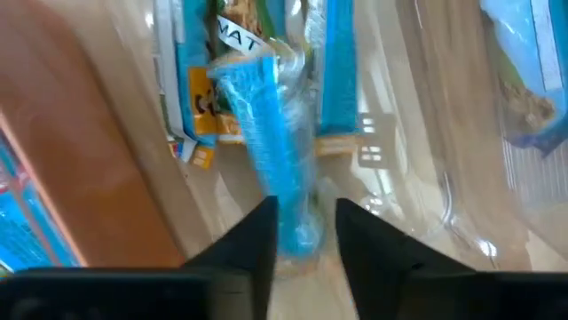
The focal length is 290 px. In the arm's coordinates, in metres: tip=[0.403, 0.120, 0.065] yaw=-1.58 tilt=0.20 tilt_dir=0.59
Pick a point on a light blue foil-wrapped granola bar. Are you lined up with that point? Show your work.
Light blue foil-wrapped granola bar: at (271, 152)
Going straight down, the gripper lands at: (314, 187)
Error right in the image ≈ -0.020 m
Error up in the image ≈ 0.020 m
Image right, in the arm's axes = (cos(yaw), sin(yaw)) = (cos(-1.58), sin(-1.58)) = (-0.009, -1.000)
Image up, in the arm's axes = (-sin(yaw), cos(yaw)) = (1.000, -0.009)
Move = error right × image right + error up × image up = -0.020 × (-0.009, -1.000) + 0.020 × (1.000, -0.009) = (0.020, 0.020) m
Target = tip + move = (0.403, 0.120) + (0.020, 0.020) = (0.423, 0.140) m
Length of the move = √(0.020² + 0.020²) = 0.028 m
Lined up (within 0.02 m)? 0.028 ≥ 0.02, so no
